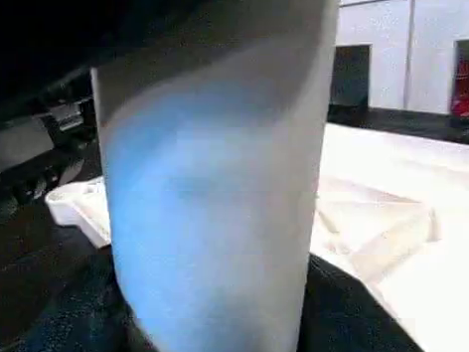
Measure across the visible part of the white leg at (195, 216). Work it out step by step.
Real size ≈ 3.9 cm
Opposite edges: (109, 208), (310, 229)
Size in pixels = √((310 − 109)² + (229 − 208)²) = 202 px
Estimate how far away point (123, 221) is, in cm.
7.4
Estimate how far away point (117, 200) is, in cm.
7.4
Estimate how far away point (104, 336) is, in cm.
7.2
